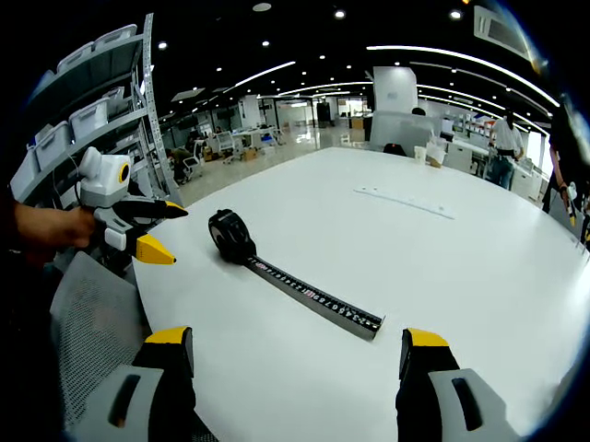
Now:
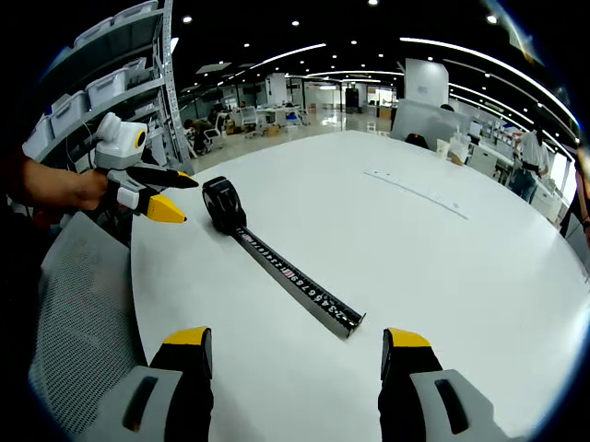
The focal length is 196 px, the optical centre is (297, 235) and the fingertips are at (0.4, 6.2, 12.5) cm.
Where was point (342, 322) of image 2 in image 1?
[367, 327]
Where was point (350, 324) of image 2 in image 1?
[374, 327]
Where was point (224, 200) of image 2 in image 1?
[235, 232]
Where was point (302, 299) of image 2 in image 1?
[328, 314]
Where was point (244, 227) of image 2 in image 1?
[255, 256]
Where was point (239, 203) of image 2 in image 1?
[248, 234]
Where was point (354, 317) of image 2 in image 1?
[375, 320]
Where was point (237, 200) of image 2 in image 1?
[246, 231]
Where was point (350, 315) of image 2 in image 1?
[372, 320]
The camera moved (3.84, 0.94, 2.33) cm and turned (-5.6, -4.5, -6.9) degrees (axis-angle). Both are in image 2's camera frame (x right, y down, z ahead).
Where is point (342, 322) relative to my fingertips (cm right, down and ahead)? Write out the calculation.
Same point in image 1: (367, 327)
Lens distortion: too large to triangulate
Depth ≈ 17.4 cm
Right of the camera ≈ 4.4 cm
Down from the camera ≈ 8.6 cm
From the fingertips = (right, down, depth) - fingertips = (4.4, 8.6, 17.4) - (0.4, 6.2, 12.5) = (4.0, 2.4, 4.9) cm
Would the fingertips close on that exact spot? no
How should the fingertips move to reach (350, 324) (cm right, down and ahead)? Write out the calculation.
Same point in image 1: (374, 327)
Lens distortion: too large to triangulate
Depth ≈ 17.1 cm
Right of the camera ≈ 5.2 cm
Down from the camera ≈ 8.7 cm
From the fingertips = (right, down, depth) - fingertips = (5.2, 8.7, 17.1) - (0.4, 6.2, 12.5) = (4.8, 2.5, 4.6) cm
Would the fingertips close on that exact spot? no
